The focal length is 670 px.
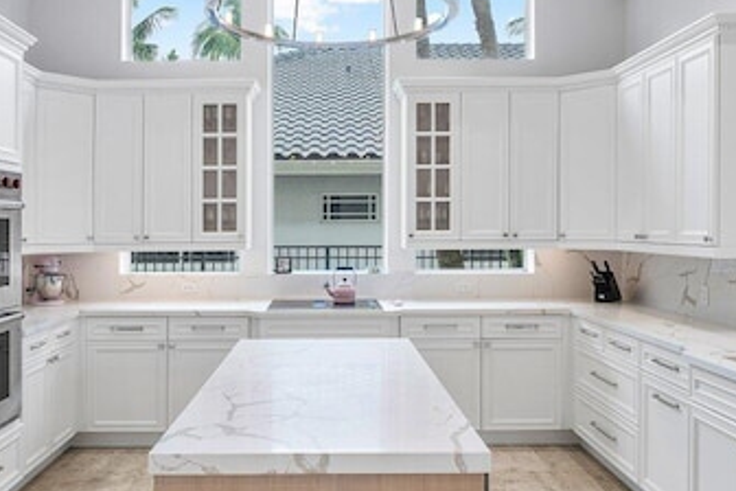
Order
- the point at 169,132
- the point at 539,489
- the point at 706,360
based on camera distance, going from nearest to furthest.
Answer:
1. the point at 706,360
2. the point at 539,489
3. the point at 169,132

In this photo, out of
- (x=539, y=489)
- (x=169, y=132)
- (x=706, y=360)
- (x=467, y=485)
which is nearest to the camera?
(x=467, y=485)

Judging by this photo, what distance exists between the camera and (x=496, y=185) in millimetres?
4653

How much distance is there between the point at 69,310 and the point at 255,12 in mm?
2512

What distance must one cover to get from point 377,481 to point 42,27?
4566mm

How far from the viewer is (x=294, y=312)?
427cm

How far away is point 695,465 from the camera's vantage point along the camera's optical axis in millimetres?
2805

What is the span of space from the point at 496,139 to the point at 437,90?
53 cm

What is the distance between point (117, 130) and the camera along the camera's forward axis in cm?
443

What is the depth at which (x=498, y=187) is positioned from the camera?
4654 mm

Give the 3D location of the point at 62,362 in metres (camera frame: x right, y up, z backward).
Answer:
(-1.84, -0.70, -3.95)

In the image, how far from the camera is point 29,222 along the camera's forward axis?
4.09 metres

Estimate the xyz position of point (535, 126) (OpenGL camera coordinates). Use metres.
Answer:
(1.15, 0.83, -4.65)

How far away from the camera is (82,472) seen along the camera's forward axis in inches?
153

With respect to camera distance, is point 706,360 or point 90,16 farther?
point 90,16

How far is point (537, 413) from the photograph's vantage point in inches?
173

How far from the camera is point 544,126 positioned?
4.64 metres

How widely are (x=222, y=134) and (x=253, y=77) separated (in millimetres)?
569

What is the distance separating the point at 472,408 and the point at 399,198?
62.8 inches

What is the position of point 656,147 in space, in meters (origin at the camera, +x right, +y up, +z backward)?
(1.65, 0.56, -3.90)

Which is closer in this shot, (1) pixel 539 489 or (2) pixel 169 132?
(1) pixel 539 489

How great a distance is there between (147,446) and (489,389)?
2253 millimetres

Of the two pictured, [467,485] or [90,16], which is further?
[90,16]
